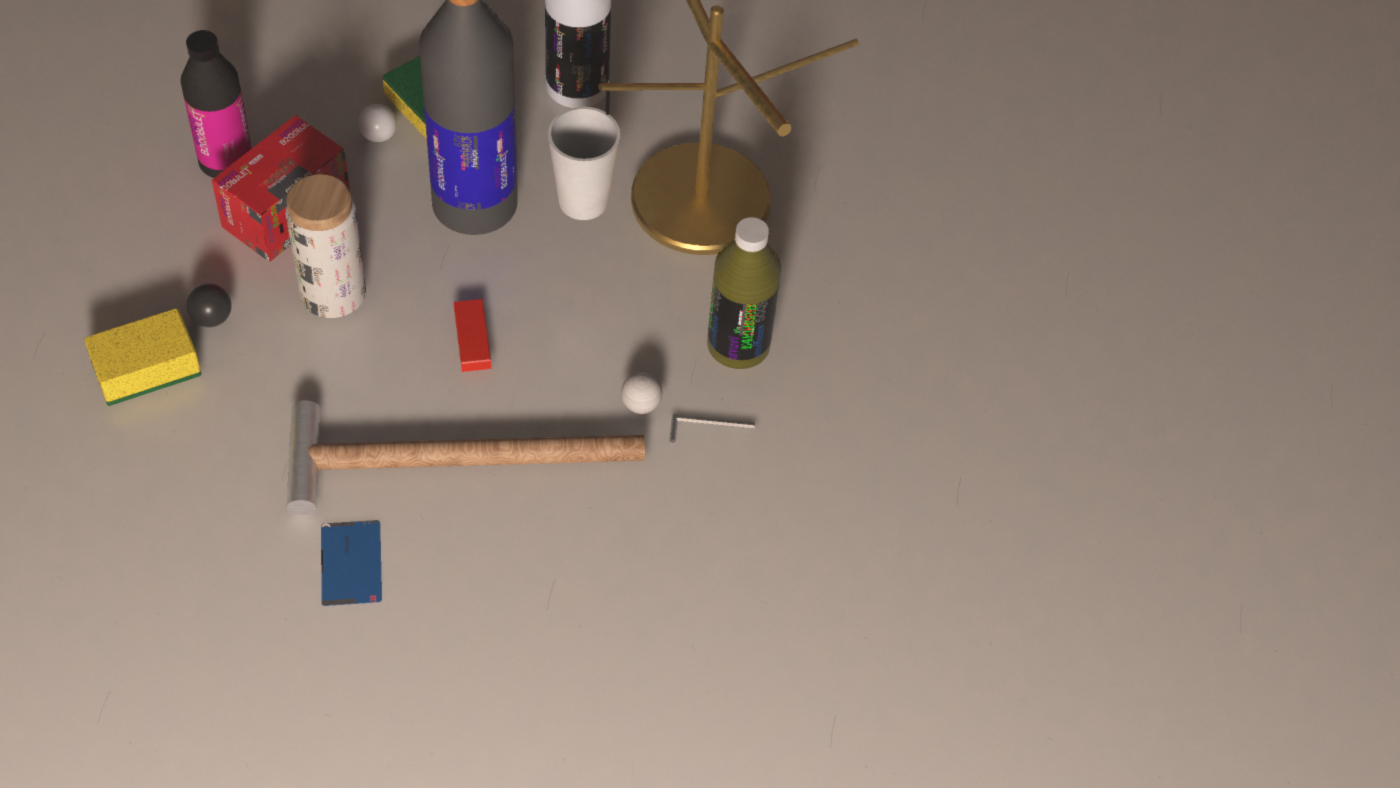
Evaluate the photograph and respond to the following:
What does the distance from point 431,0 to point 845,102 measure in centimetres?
47.3

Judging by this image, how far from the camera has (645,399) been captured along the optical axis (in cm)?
196.1

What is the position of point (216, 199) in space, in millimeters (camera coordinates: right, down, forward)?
(-481, -193, 2053)

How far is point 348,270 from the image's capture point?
198.0 centimetres

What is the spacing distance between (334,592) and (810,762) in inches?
17.85

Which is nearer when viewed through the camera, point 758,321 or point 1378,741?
point 1378,741

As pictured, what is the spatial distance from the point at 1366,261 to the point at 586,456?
2.790ft

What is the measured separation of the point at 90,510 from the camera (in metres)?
1.897

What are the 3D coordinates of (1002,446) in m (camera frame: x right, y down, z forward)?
(0.292, 0.051, 1.992)

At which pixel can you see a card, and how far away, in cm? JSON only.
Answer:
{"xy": [351, 563], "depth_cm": 187.9}

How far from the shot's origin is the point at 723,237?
6.893 ft

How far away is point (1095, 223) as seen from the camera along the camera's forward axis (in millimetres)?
2157

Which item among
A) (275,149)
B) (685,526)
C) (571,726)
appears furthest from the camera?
(275,149)

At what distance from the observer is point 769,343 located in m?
2.022

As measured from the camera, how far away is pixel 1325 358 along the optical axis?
2.074 meters

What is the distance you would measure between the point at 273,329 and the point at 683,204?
434mm

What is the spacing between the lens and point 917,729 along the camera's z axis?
181.8cm

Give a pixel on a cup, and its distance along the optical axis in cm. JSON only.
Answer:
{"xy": [583, 159], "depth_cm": 193.0}

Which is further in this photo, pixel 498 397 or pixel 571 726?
pixel 498 397
